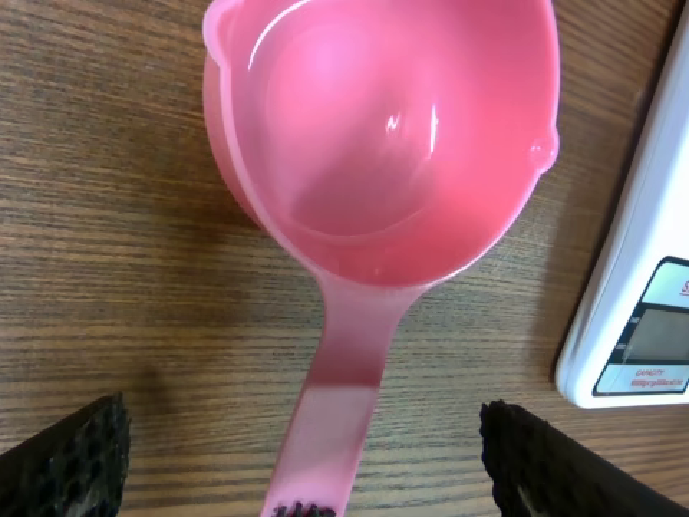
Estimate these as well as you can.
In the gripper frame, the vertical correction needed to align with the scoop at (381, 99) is 5.8cm up.
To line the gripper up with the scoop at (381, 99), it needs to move 1.6cm right.
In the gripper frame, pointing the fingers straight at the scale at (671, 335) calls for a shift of 13.4cm right and 3.0cm down.
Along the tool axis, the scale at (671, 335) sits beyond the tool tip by 7.3cm.
